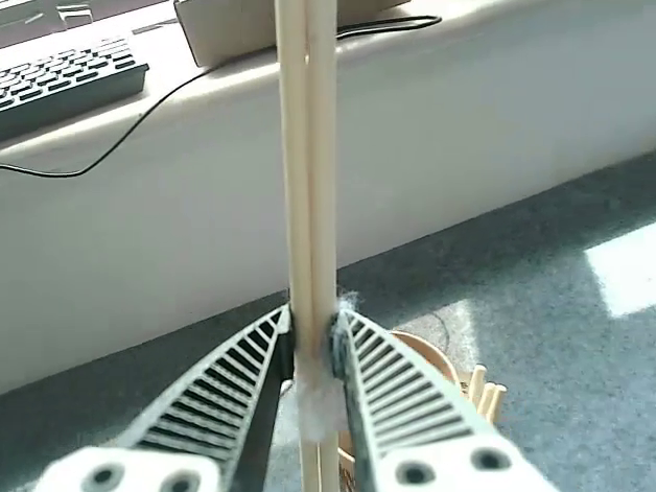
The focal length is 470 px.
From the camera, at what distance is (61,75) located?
347 mm

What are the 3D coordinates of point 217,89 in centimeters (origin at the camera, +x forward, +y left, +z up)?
(34.9, 8.1, 11.6)

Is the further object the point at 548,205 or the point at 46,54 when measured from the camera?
the point at 548,205

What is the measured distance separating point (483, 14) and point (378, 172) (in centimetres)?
16.5

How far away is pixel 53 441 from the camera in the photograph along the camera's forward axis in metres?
0.46

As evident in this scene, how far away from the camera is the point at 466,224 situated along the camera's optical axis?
1.867 feet

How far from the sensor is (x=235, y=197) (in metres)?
0.43

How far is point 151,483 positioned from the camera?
0.232 feet

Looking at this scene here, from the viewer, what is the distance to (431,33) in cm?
37.7

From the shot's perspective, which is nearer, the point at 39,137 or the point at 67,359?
the point at 39,137

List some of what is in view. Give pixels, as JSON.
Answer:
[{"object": "paper cup", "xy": [425, 354]}]

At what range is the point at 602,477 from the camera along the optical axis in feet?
1.16

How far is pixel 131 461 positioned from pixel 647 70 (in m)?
0.62

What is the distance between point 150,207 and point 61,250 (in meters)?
0.09

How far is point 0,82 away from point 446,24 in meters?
0.34

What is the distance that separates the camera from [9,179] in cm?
34.5

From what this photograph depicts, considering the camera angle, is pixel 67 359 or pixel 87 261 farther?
pixel 67 359

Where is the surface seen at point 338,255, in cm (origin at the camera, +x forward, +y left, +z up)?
(53.8, -1.3, -1.1)
